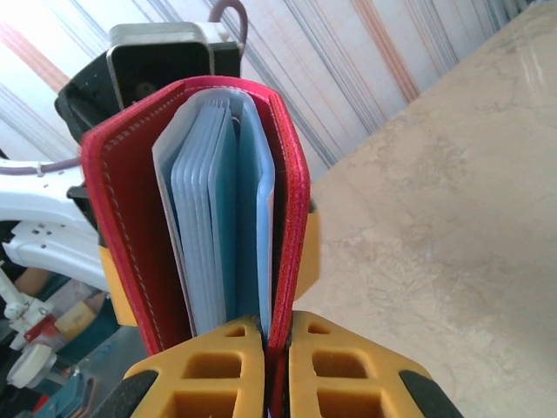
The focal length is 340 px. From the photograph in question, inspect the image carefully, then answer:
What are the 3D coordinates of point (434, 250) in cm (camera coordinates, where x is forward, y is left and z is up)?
(40.2, -18.7, -5.1)

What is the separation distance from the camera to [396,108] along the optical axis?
29.30 inches

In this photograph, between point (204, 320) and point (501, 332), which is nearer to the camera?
point (204, 320)

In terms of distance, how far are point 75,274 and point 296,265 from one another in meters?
0.442

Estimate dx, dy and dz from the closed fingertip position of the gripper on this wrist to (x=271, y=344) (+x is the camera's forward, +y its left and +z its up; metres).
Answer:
(-0.018, 0.002, 0.003)

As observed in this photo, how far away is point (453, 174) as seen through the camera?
469mm

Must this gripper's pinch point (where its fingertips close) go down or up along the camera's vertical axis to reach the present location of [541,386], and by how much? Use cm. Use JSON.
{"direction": "down", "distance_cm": 10.1}

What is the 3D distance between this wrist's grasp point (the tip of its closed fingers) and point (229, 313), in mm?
14

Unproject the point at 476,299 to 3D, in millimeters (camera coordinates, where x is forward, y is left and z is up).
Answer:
(332, -195, -90)

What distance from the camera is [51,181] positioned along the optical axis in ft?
1.091

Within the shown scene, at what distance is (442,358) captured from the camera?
31.4 centimetres

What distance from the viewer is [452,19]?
687mm

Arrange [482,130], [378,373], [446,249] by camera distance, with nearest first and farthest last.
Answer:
1. [378,373]
2. [446,249]
3. [482,130]

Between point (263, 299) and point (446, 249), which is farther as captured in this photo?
point (446, 249)

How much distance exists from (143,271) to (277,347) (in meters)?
0.038

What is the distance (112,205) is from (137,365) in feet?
0.108

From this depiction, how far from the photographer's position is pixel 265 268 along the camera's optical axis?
2.85 inches

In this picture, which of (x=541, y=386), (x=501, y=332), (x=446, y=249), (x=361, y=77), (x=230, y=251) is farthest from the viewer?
(x=361, y=77)

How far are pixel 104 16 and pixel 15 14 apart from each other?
0.444 ft

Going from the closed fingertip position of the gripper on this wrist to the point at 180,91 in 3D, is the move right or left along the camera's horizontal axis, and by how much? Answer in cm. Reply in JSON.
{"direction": "left", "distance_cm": 2.9}

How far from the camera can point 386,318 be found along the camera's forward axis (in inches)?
14.98

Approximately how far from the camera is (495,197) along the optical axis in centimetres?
40.0

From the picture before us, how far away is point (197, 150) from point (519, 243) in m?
0.376

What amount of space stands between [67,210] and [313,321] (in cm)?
33.3

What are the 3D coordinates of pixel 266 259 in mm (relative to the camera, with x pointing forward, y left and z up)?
(72, 2, -11)

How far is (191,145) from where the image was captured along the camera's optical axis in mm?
82

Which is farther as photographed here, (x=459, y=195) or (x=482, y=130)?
(x=482, y=130)
